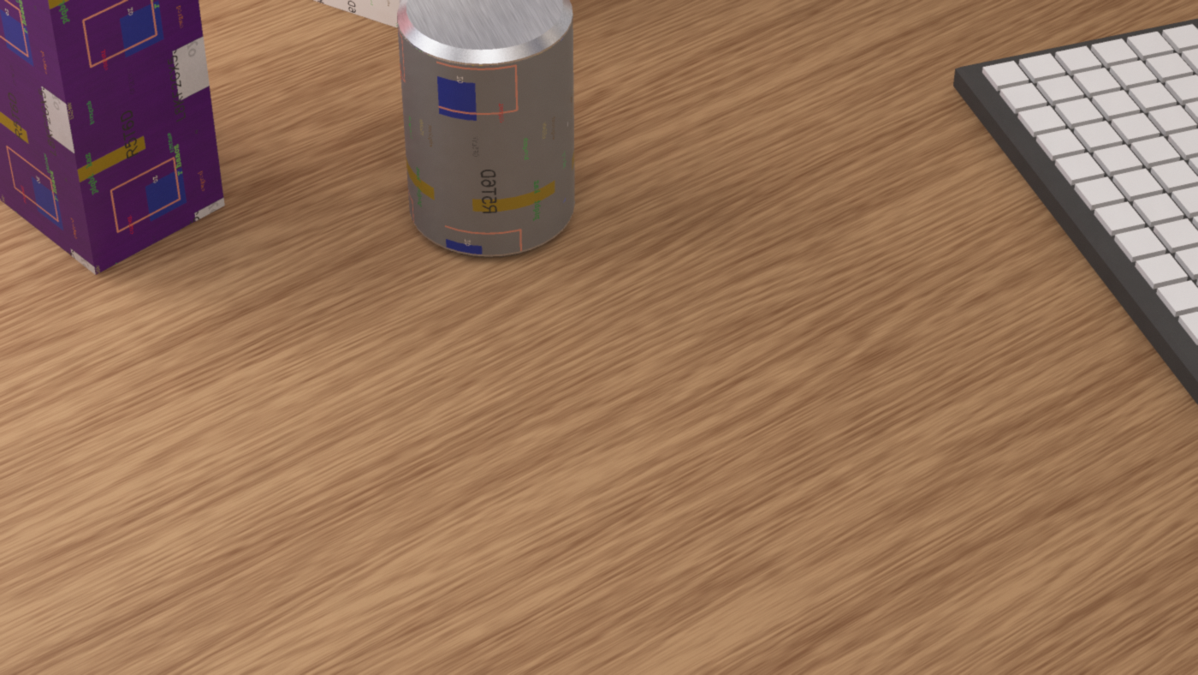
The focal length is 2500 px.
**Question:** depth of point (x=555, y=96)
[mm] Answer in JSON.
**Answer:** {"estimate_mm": 1056}

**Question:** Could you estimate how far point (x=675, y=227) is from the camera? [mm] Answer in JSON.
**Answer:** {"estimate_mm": 1115}

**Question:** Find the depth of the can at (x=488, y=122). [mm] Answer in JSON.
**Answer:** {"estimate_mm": 1046}

